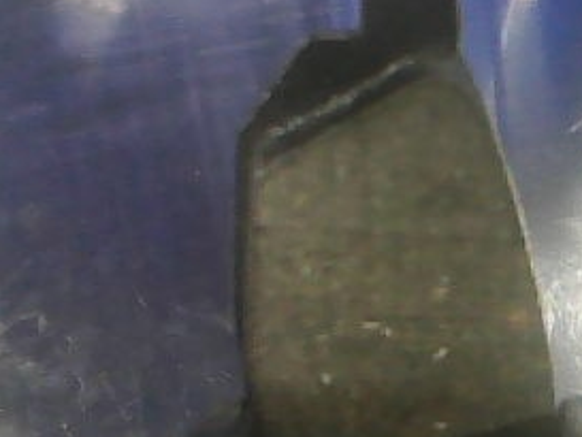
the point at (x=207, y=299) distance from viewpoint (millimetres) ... 412
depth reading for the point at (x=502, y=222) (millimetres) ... 113
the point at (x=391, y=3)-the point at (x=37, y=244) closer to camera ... point at (x=391, y=3)
